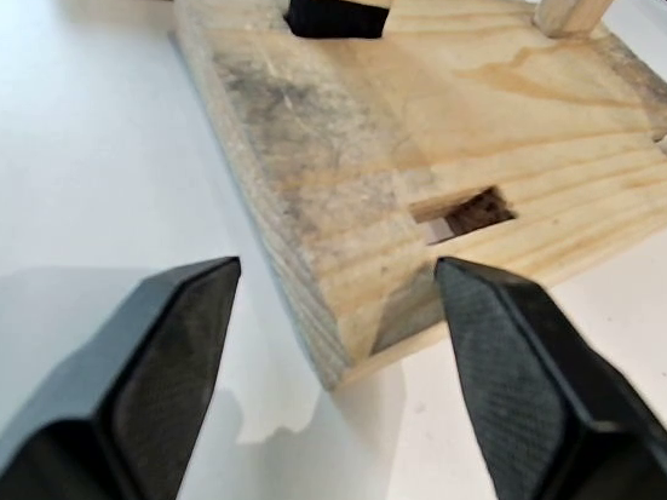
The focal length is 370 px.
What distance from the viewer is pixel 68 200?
0.122m

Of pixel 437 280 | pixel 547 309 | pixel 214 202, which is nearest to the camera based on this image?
pixel 547 309

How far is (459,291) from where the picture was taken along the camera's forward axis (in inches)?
3.34

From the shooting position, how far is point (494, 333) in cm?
7.0

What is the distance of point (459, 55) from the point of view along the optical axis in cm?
17.6

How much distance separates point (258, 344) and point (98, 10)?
17.5 centimetres

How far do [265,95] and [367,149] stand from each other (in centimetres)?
3.9

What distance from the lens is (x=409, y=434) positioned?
0.115 metres

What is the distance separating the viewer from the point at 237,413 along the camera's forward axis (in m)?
0.104

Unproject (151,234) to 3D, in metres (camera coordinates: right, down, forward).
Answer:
(-0.062, -0.005, 0.124)

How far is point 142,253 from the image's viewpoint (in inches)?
4.72

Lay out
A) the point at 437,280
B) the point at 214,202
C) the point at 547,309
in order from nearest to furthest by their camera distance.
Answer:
the point at 547,309, the point at 437,280, the point at 214,202

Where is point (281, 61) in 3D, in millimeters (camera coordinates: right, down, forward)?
(-19, -69, 136)

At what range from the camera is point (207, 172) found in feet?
0.467

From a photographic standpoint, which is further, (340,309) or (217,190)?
(217,190)

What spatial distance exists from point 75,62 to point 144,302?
0.141 meters

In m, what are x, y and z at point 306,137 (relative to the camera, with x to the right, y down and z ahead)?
(-0.009, -0.036, 0.118)

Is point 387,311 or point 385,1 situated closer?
point 387,311

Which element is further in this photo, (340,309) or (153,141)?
(153,141)

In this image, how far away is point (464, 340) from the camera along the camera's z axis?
0.270 feet

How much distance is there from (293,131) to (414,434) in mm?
103

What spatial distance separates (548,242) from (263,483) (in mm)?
118

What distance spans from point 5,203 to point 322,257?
0.343ft
